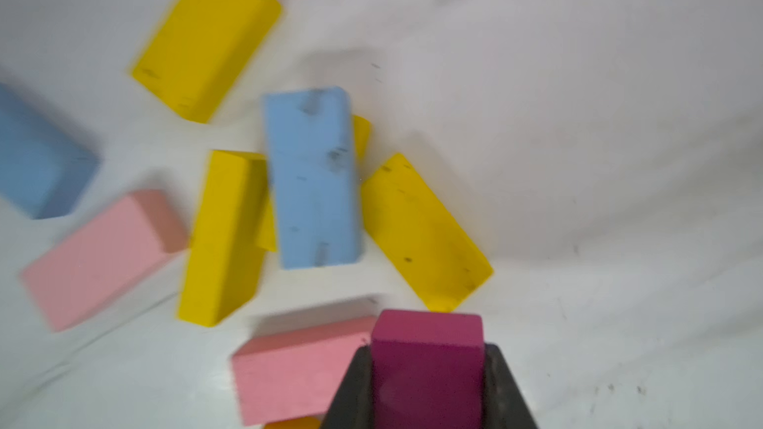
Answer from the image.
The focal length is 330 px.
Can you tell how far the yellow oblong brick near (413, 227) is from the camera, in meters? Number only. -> 0.135
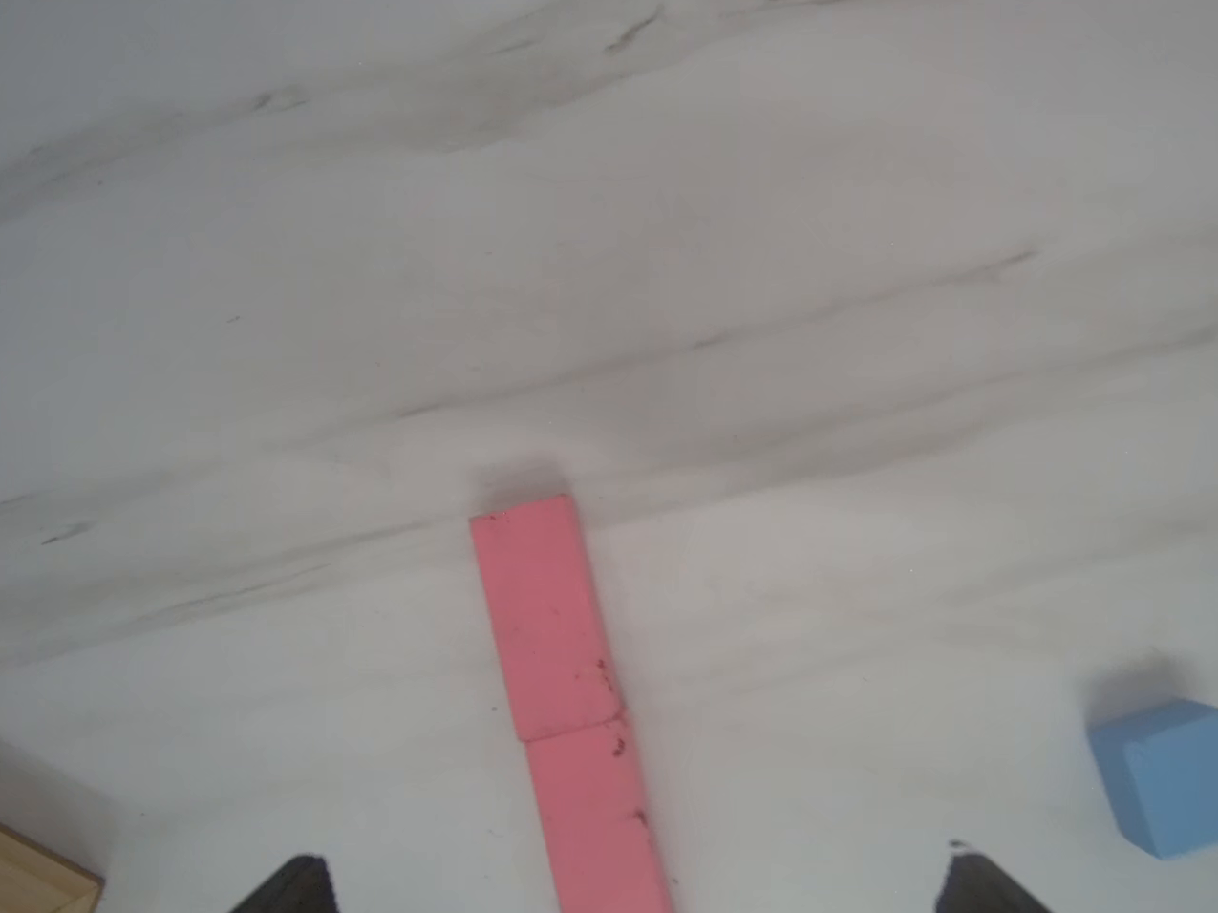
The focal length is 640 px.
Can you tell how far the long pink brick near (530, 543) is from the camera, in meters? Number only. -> 0.177
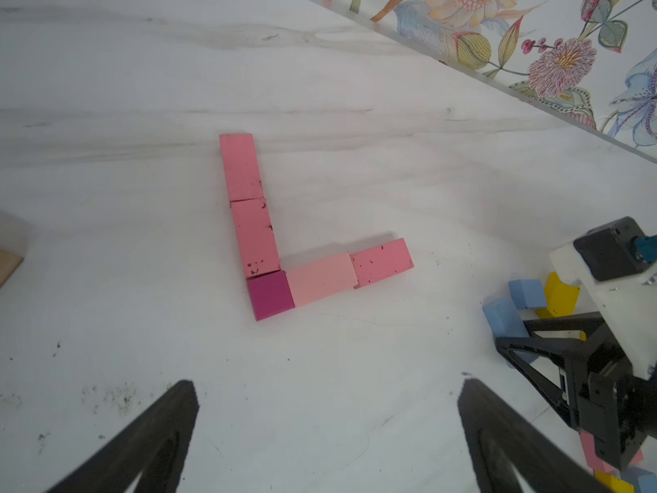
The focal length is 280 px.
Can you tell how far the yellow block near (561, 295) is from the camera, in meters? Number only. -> 0.307
